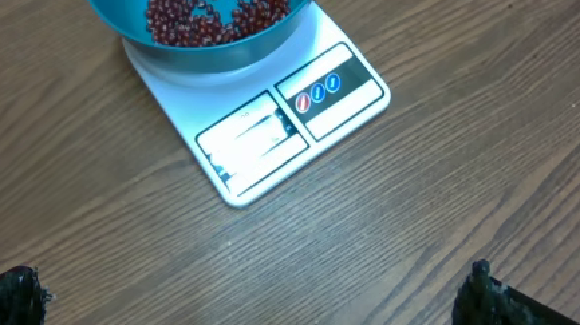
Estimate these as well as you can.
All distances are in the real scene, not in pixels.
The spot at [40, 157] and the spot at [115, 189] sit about 0.071 metres from each other.
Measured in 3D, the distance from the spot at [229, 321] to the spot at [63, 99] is 0.226 metres.
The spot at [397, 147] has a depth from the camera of 0.342 metres.
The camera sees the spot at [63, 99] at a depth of 0.350 metres.
